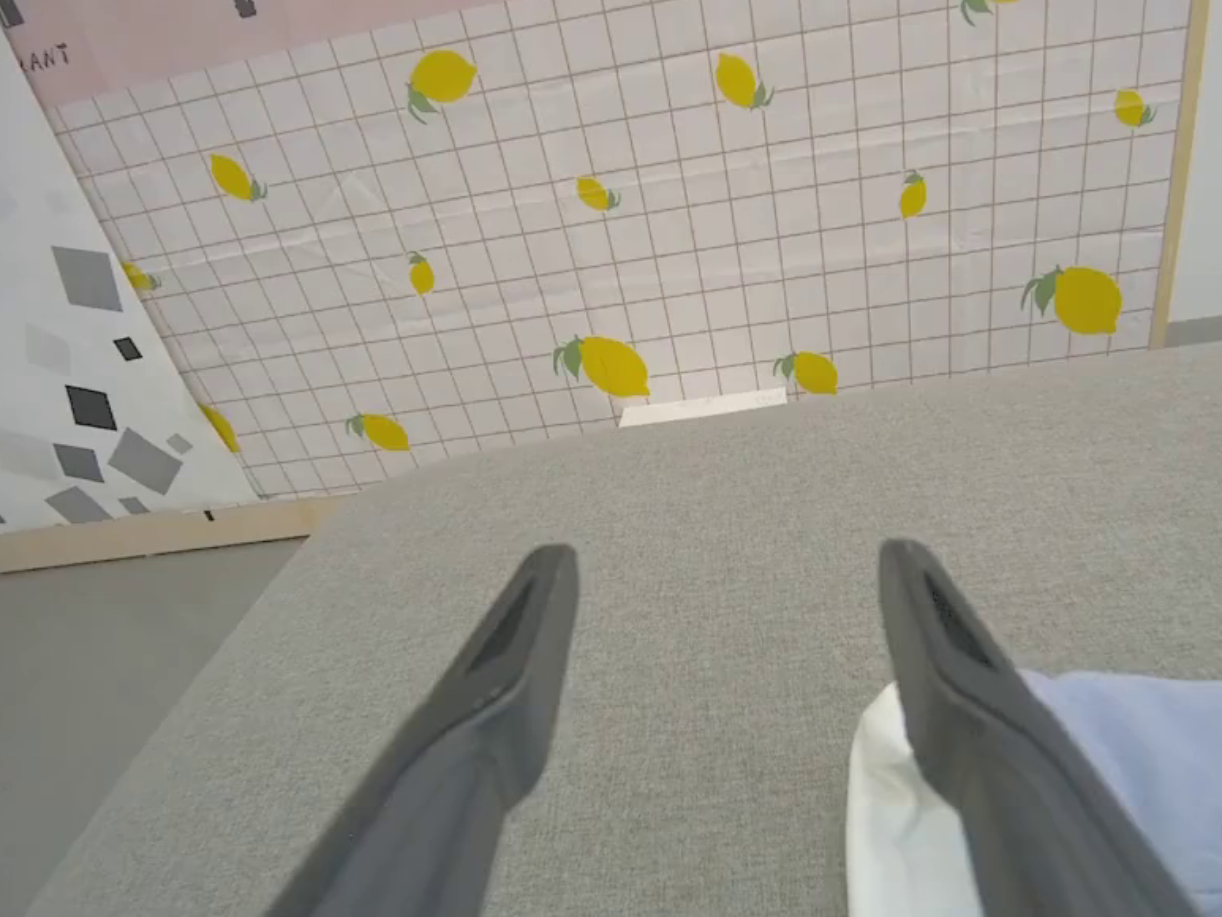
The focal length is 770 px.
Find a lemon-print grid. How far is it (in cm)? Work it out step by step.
Position in the image: (758, 258)
Edge pixels: (157, 291), (1177, 109)
Apparent size = √((1177 - 157)² + (291 - 109)²) = 1036 px
Real size ≈ 121.4 cm
Depth = focal length · real size / apparent size = 770 · 121.4 / 1036 = 90.2 cm
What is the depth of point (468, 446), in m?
1.053
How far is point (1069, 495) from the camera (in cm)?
33.7
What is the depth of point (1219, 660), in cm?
25.2
